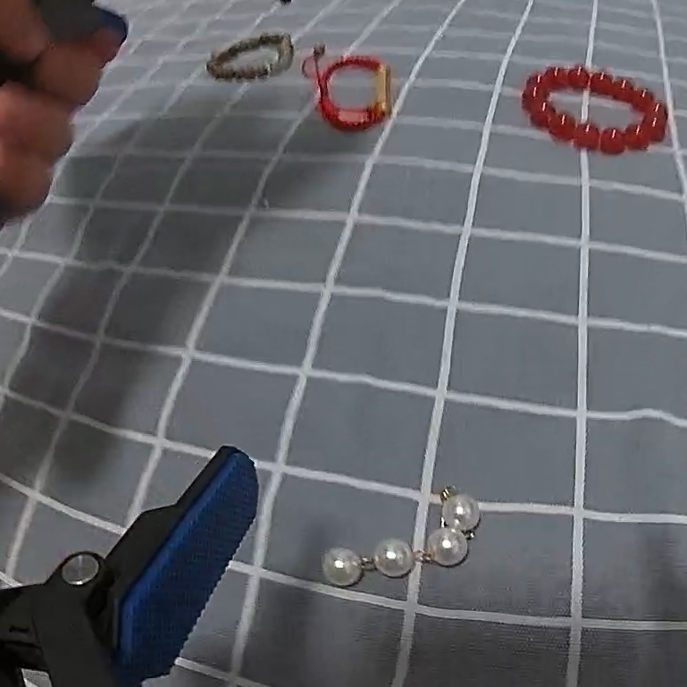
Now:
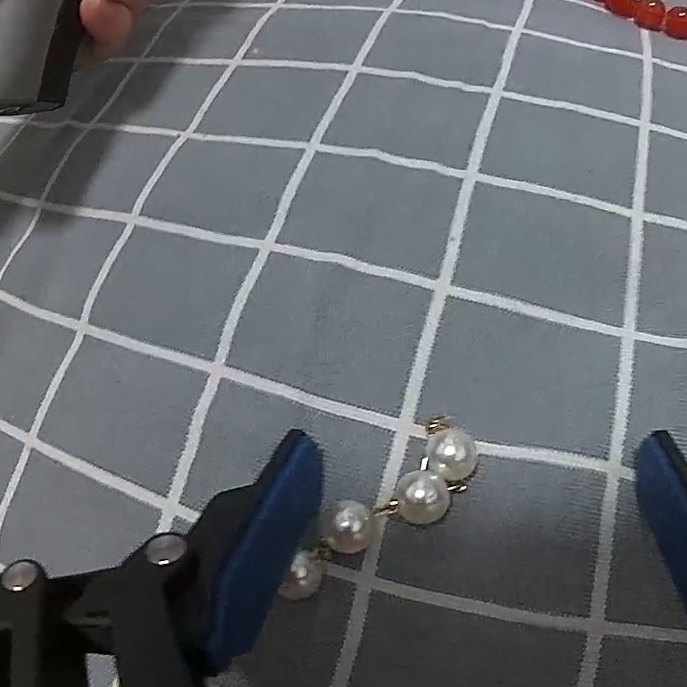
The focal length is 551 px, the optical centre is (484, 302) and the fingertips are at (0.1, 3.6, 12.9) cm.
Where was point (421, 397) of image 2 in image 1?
[434, 474]
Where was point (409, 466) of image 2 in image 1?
[433, 524]
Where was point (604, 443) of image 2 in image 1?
[569, 494]
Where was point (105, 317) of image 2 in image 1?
[178, 434]
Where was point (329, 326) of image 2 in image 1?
[362, 429]
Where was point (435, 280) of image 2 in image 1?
[435, 389]
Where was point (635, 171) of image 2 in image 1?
[579, 285]
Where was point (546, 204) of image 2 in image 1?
[511, 321]
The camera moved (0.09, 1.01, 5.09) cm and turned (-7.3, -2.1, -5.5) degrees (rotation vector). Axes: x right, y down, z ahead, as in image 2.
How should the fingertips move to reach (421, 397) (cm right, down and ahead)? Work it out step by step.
Match in image 1: (434, 474)
Lens distortion: too large to triangulate
Depth ~ 12.5 cm
Right of the camera = (x - centre x) * depth / focal length = (421 - 484) * 12.5 / 551 = -1.4 cm
Down from the camera = (y - centre y) * depth / focal length = (397 - 302) * 12.5 / 551 = 2.2 cm
From the fingertips = (right, down, depth) - fingertips = (-1.4, 2.2, 12.5) - (0.1, 3.6, 12.9) = (-1.5, -1.4, -0.4) cm
Between the fingers? maybe
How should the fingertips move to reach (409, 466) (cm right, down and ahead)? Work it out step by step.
Match in image 1: (433, 524)
Lens distortion: too large to triangulate
Depth ~ 11.7 cm
Right of the camera ~ -1.7 cm
Down from the camera ~ 3.6 cm
From the fingertips = (right, down, depth) - fingertips = (-1.7, 3.6, 11.7) - (0.1, 3.6, 12.9) = (-1.8, 0.0, -1.2) cm
Between the fingers? yes
